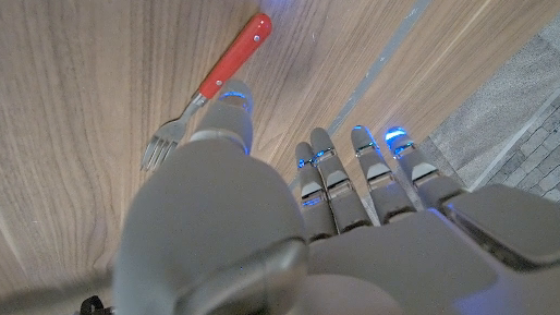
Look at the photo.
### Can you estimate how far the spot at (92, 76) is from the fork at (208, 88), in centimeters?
8.5 centimeters

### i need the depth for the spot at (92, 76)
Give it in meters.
0.201 meters

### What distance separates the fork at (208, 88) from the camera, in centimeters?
23.0 centimeters

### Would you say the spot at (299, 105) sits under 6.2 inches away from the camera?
No

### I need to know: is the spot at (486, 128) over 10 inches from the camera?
Yes

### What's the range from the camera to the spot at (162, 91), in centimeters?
22.8 centimeters

